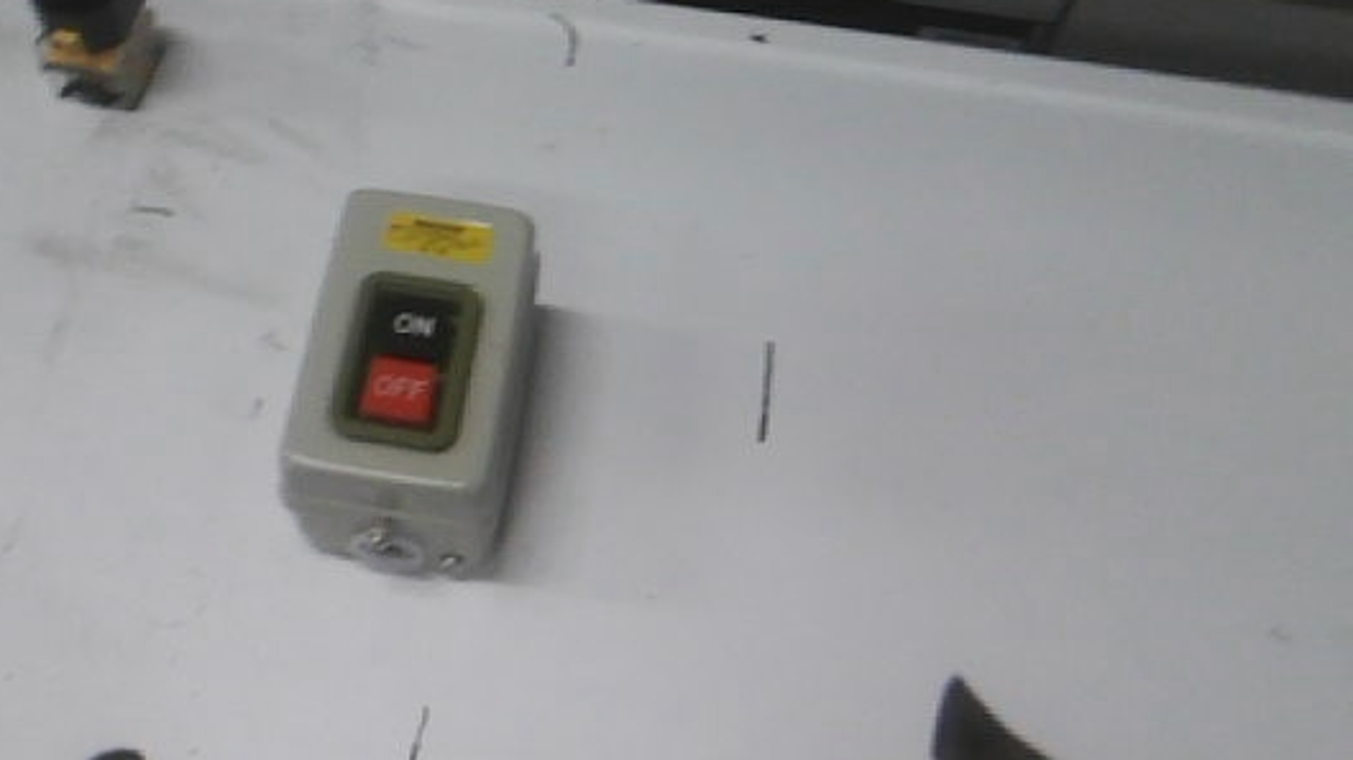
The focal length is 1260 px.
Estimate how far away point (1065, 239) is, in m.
0.427
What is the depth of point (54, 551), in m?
0.360
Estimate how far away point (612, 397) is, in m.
0.391
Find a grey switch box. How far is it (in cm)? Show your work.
Position in the image: (407, 413)
Opposite edges: (376, 566), (446, 201)
Span in pixels = √((446 − 376)² + (566 − 201)²) = 372 px
Physical span ≈ 10.5 cm
Distance = focal length × physical span / span in pixels = 1260 × 10.5 / 372 = 35.6 cm
